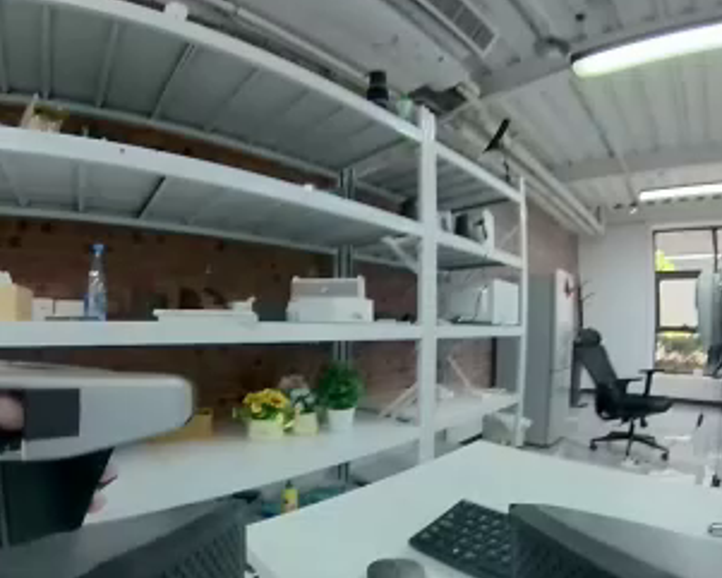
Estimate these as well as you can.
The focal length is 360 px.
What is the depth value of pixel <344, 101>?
The distance from the camera to pixel <344, 101> is 1.26 meters.
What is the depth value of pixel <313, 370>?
The distance from the camera to pixel <313, 370> is 1.88 meters.
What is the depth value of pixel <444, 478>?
The distance from the camera to pixel <444, 478> is 0.60 meters.
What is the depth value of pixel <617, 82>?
The distance from the camera to pixel <617, 82> is 2.29 meters.
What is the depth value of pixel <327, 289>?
The distance from the camera to pixel <327, 289> is 1.28 meters.
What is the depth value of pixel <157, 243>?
The distance from the camera to pixel <157, 243> is 1.41 meters.
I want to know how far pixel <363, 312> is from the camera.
Pixel <363, 312> lies at roughly 1.28 meters from the camera.
